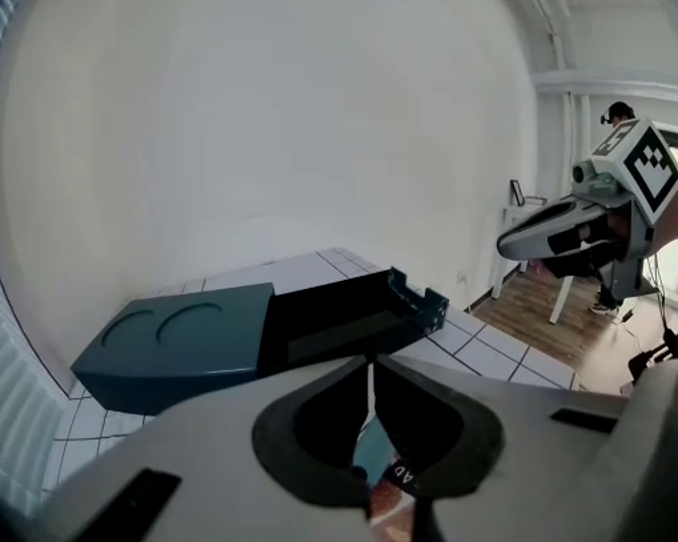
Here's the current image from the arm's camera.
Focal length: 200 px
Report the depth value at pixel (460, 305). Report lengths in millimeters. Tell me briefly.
Maybe 1116 mm.
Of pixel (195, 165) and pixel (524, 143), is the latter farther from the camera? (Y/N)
Y.
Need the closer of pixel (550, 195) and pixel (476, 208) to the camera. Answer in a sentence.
It's pixel (476, 208).
